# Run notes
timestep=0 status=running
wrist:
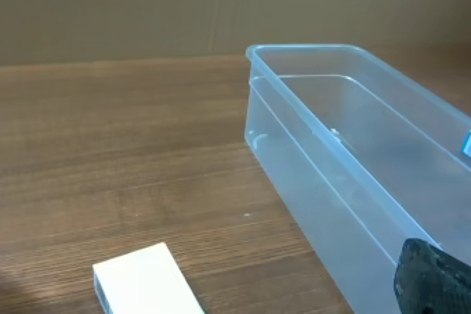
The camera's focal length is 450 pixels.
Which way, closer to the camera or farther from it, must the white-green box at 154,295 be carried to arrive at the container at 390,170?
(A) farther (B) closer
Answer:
A
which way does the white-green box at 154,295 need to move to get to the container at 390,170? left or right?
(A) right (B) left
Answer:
A
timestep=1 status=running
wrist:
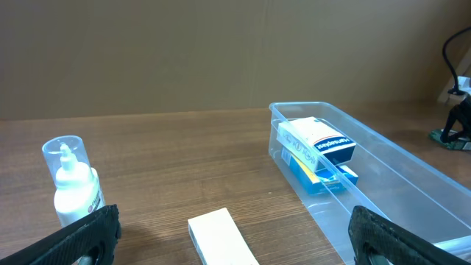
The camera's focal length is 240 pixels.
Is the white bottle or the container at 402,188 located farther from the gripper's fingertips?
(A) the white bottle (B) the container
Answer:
B
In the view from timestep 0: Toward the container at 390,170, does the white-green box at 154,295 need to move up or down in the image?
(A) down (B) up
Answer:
B
